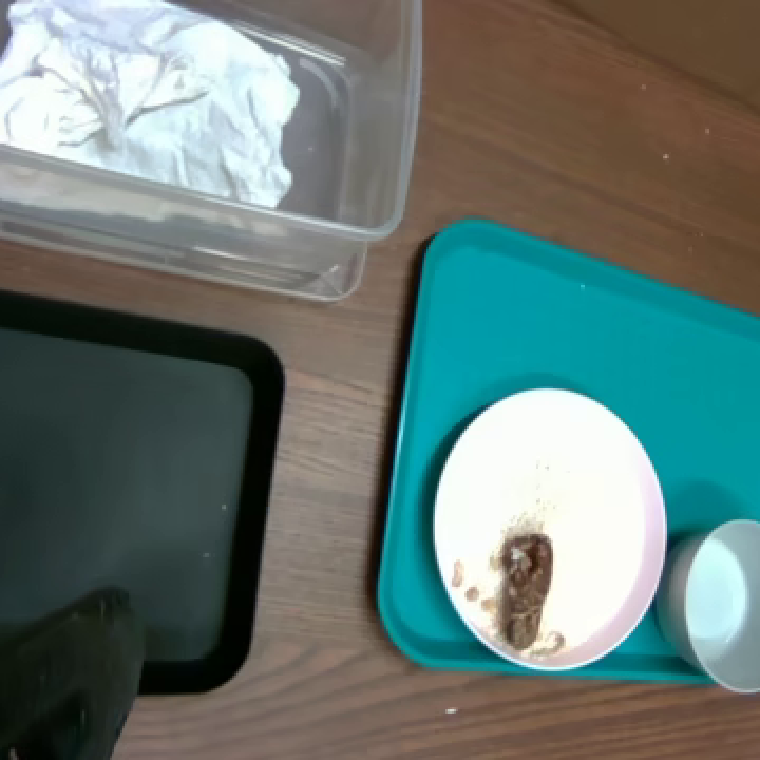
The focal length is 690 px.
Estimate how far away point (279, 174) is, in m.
0.388
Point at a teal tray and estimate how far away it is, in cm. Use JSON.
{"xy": [537, 317], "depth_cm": 51.7}
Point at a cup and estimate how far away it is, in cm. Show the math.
Position in the image: (729, 598)
Edge pixels: (714, 680), (749, 519)
Apparent span = sqrt((749 - 714)^2 + (680 - 519)^2) = 165 px
Actual span ≈ 12.3 cm
Distance = focal length * actual span / apparent span = 690 * 12.3 / 165 = 51.4 cm
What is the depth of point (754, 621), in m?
0.529
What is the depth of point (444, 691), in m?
0.431
